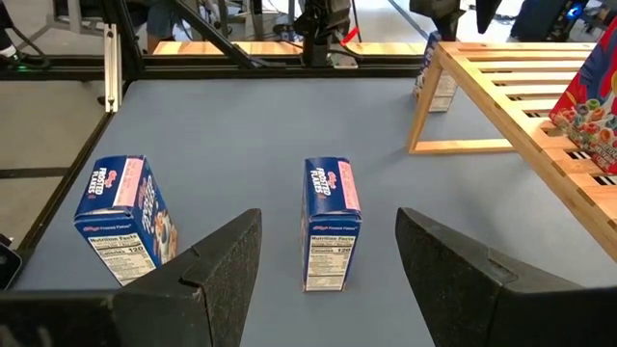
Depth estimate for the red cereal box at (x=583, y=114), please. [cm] 23.6 cm
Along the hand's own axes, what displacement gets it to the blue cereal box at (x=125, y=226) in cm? 15.1 cm to the left, 7.0 cm down and 11.5 cm forward
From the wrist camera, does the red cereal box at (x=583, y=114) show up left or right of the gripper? Right
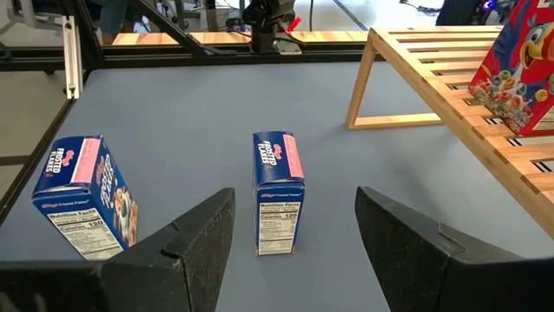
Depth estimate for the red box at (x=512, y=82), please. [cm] 22.6 cm
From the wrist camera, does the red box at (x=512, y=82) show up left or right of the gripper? Right
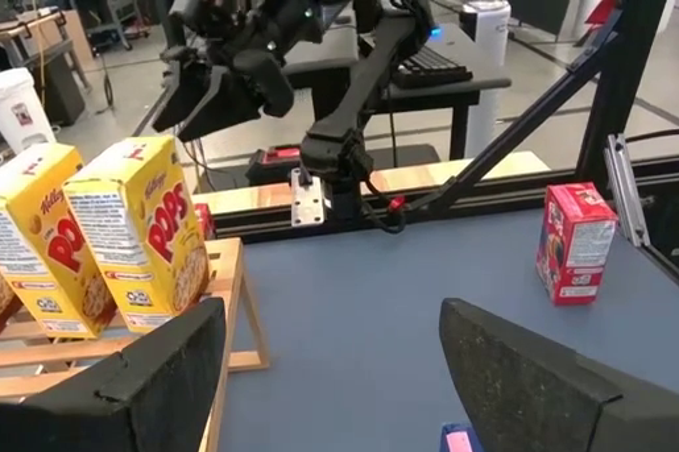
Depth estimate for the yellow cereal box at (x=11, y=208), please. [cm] 24.1 cm
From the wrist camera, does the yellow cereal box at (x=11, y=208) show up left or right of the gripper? Left
